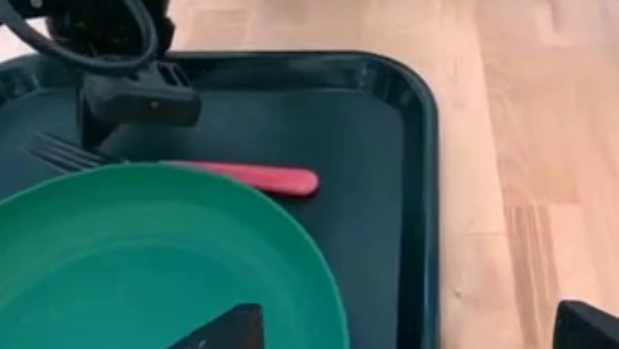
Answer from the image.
### Compared with panning left, does panning the camera right carry less or more chance of the plate seen at 79,278 blocking the middle of the view?
less

### To approach the fork seen at 287,180 from its side facing toward the gripper, should you come in from the left or right, in the camera's view?
right

